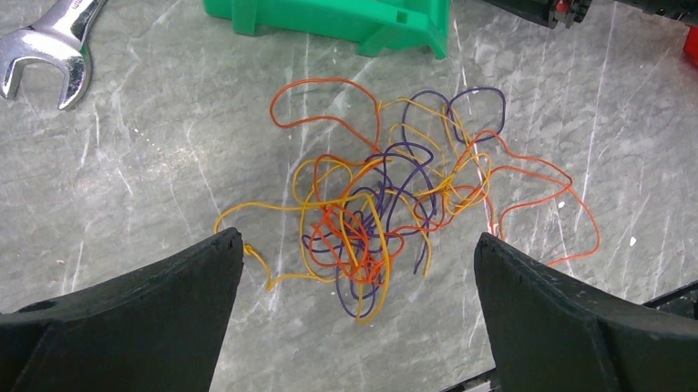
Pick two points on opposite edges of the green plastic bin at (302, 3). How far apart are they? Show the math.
Physical size ≈ 16.6 cm
Edges: (210, 14), (448, 14)
Apparent size = 448 − 210 = 238 px
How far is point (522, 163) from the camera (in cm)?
36.2
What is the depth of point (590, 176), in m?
0.39
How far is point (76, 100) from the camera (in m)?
0.24
